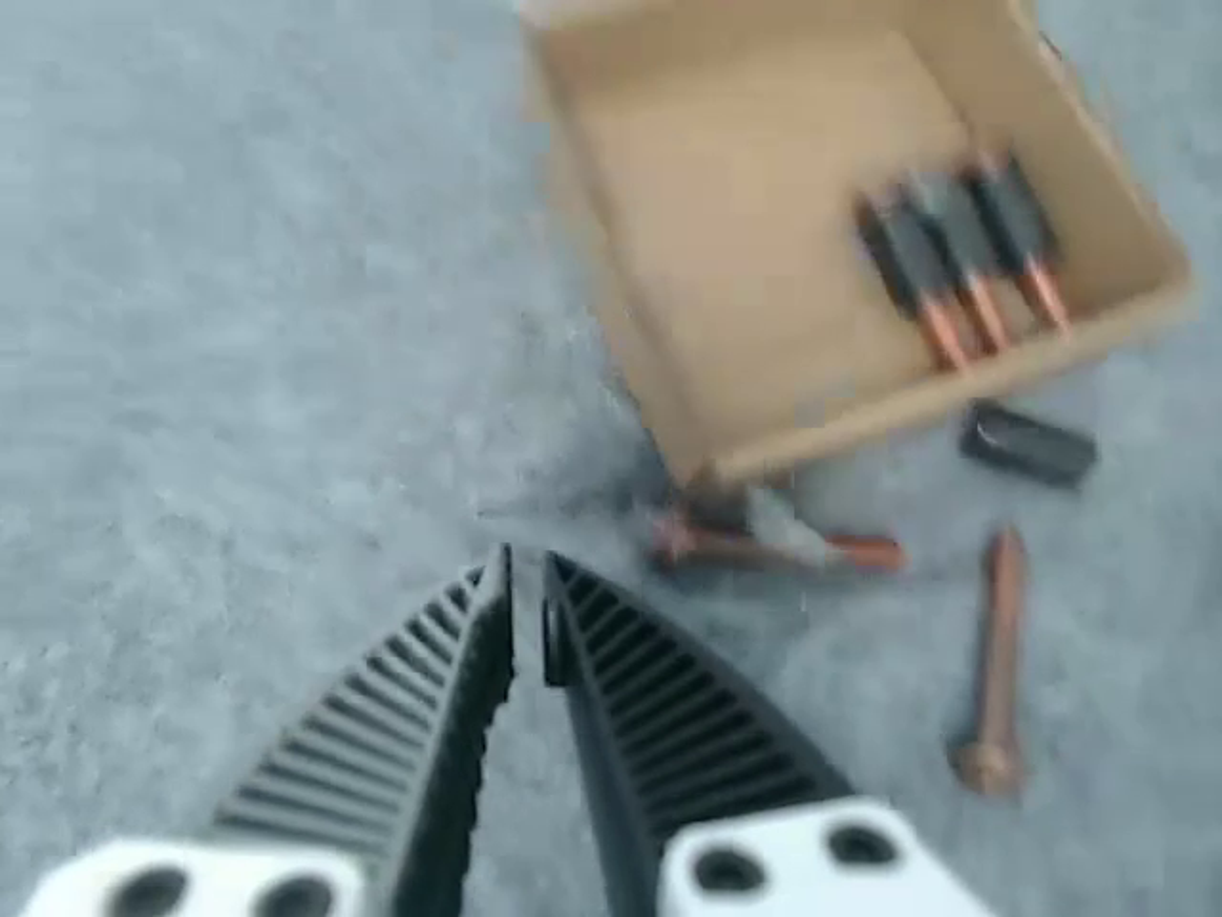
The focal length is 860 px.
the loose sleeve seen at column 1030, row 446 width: 1.8cm
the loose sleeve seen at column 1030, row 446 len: 3.8cm
